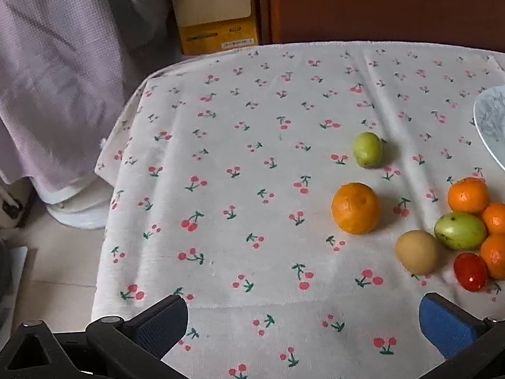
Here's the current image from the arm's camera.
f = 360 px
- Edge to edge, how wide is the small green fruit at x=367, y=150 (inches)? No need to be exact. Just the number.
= 1
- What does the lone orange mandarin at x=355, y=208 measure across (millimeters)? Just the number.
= 34
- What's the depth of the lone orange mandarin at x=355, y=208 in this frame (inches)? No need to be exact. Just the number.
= 9
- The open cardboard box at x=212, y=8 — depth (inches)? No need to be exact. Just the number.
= 19
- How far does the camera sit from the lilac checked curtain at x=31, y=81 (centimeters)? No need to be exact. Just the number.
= 39
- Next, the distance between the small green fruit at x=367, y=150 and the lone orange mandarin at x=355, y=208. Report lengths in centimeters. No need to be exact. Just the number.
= 7
